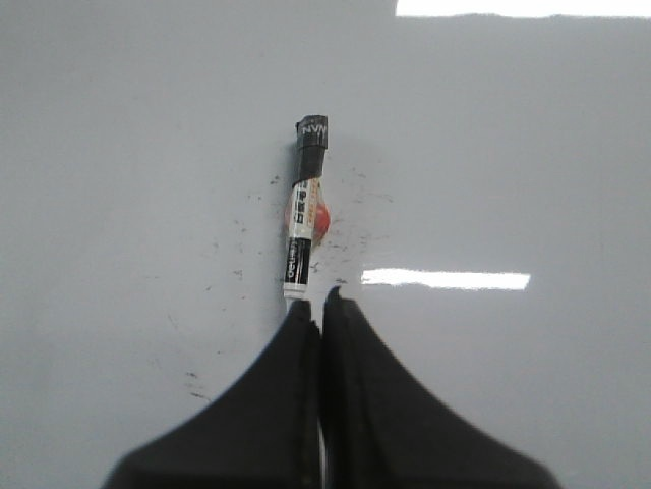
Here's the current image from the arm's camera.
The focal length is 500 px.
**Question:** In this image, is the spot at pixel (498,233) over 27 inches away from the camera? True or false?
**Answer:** false

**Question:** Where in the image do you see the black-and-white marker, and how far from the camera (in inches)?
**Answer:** (304,208), 12.3 inches

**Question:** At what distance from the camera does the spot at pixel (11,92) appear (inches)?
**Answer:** 13.8 inches

